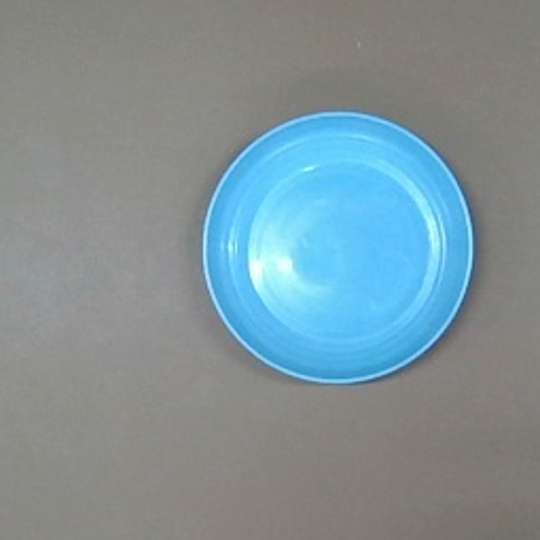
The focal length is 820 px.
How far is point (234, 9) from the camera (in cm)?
62.5
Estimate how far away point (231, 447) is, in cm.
64.1
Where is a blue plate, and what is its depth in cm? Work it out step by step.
Position in the image: (339, 234)
Edge pixels: (204, 247), (473, 247)
Size in pixels = 473 - 204 = 269 px
Physical size: about 19.9 cm
Distance = focal length * physical size / size in pixels = 820 * 19.9 / 269 = 60.7 cm
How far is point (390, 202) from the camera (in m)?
0.62
